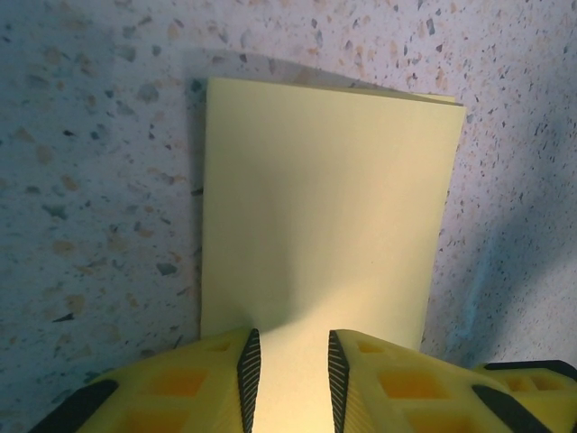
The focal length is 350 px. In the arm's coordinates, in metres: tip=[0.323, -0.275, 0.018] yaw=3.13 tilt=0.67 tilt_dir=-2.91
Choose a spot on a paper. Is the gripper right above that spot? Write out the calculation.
Paper: at (327, 180)
Going straight down, the gripper lands at: (281, 334)
Gap right in the image ~ 0.015 m
Gap up in the image ~ 0.042 m
Image right, in the arm's axes = (cos(yaw), sin(yaw)) = (cos(3.13), sin(3.13)) = (-1.000, 0.012)
Image up, in the arm's axes = (-sin(yaw), cos(yaw)) = (-0.012, -1.000)
Move = gap right * image right + gap up * image up = 0.015 * (-1.000, 0.012) + 0.042 * (-0.012, -1.000) = (-0.016, -0.042) m
Target = tip + move = (0.323, -0.275) + (-0.016, -0.042) = (0.307, -0.317) m
Distance to move = sqrt((-0.016)**2 + (-0.042)**2) = 0.045 m
Lined up (within 0.02 m)? 0.045 >= 0.02, so no
